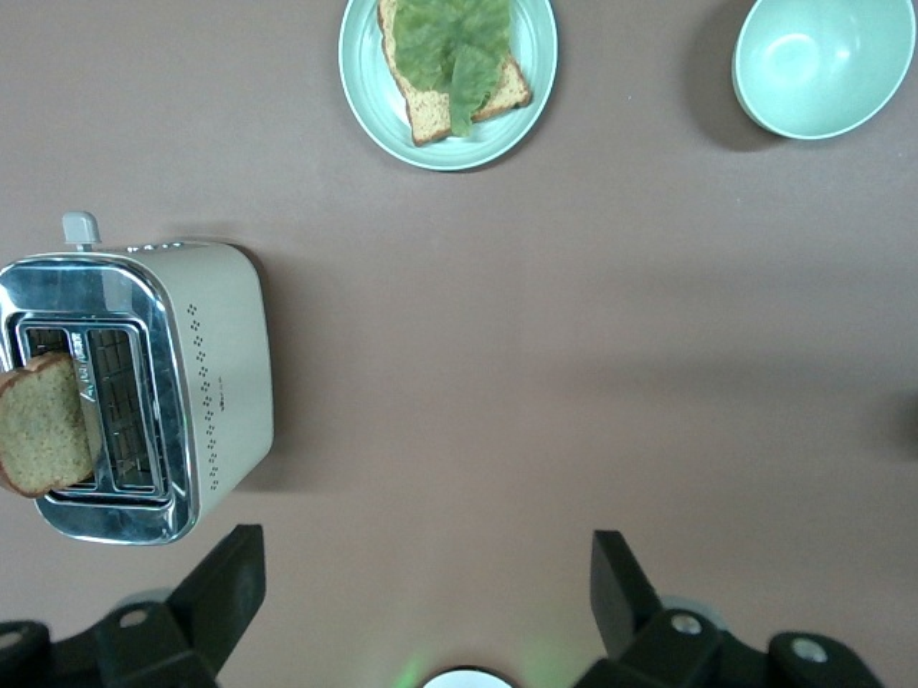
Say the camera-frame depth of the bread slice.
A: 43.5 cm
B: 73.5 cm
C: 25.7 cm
A
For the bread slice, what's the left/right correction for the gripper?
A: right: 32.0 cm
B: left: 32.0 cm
B
